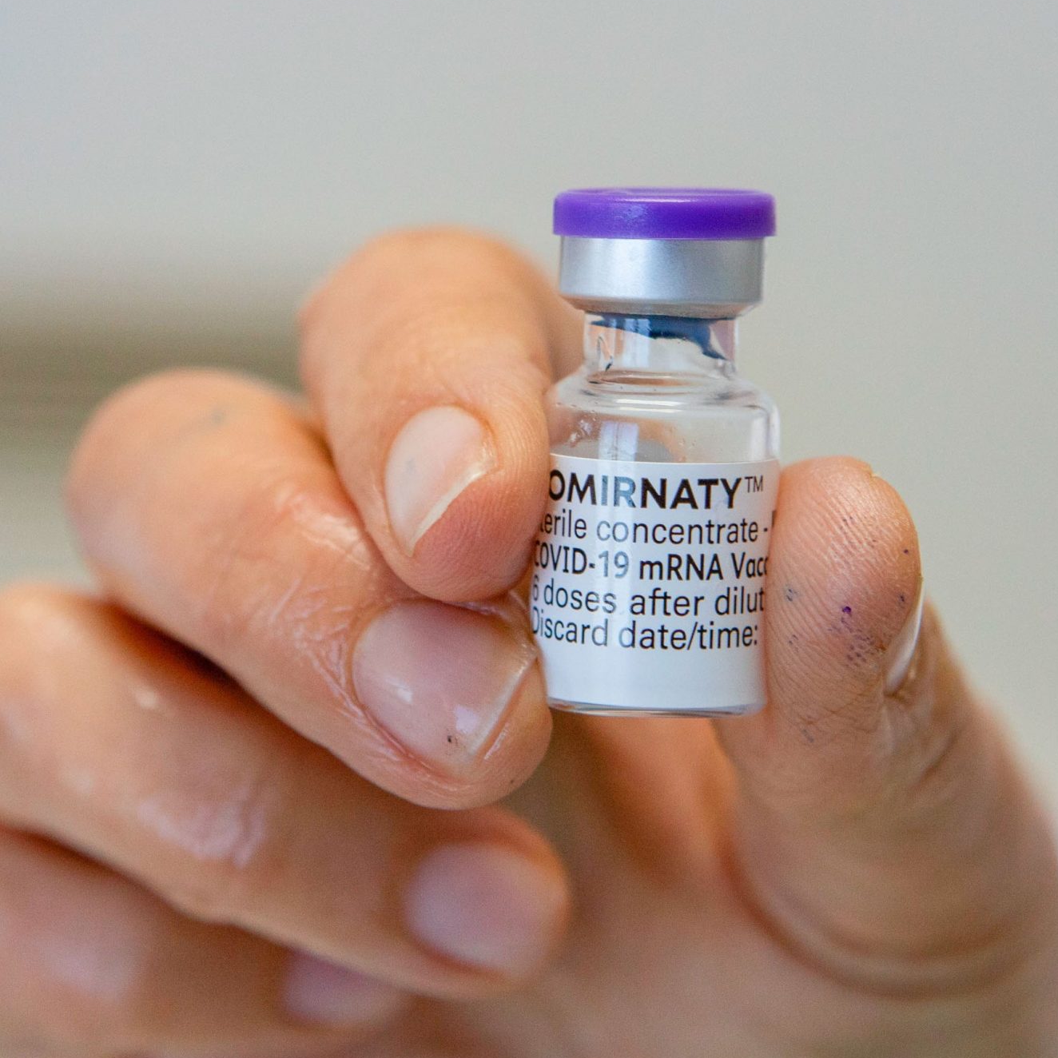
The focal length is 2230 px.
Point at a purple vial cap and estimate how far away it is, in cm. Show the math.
Pixel: (664, 213)
Endpoints: (555, 212), (773, 213)
Apparent size = √((773 − 555)² + (213 − 212)²) = 218 px
Actual size ≈ 1.5 cm
Depth = focal length × actual size / apparent size = 2230 × 1.5 / 218 = 15.3 cm
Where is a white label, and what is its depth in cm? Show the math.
Pixel: (654, 584)
Endpoints: (633, 709), (674, 461)
Apparent size = √((674 − 633)² + (709 − 461)²) = 251 px
Actual size ≈ 1.7 cm
Depth = focal length × actual size / apparent size = 2230 × 1.7 / 251 = 15.1 cm
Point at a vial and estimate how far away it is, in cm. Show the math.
Pixel: (656, 459)
Endpoints: (647, 713), (664, 189)
Apparent size = √((664 − 647)² + (713 − 189)²) = 524 px
Actual size ≈ 3.6 cm
Depth = focal length × actual size / apparent size = 2230 × 3.6 / 524 = 15.3 cm
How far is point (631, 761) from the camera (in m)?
0.22
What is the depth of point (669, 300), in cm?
15.3
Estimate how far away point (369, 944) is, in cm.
19.5
